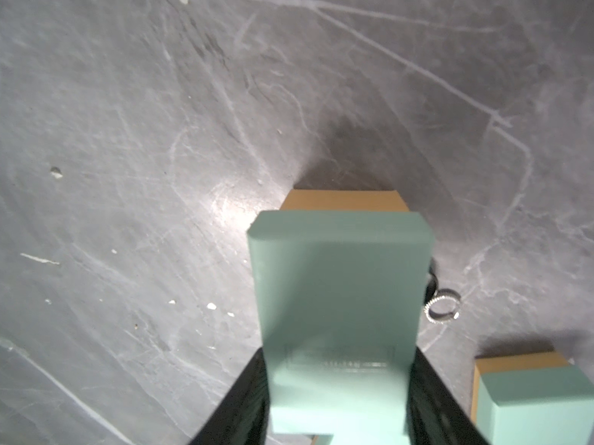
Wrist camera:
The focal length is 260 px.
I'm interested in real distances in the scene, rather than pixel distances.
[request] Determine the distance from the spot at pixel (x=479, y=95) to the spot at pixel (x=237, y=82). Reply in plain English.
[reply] approx 9.5cm
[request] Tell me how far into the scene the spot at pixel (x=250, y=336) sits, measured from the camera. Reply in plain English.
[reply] Around 15.8cm.
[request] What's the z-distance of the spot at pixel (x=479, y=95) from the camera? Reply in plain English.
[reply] 9.1cm or so.
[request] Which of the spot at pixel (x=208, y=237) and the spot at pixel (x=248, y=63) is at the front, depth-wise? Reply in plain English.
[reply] That would be the spot at pixel (x=248, y=63).
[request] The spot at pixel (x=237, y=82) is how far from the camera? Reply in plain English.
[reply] Its depth is about 10.4cm.
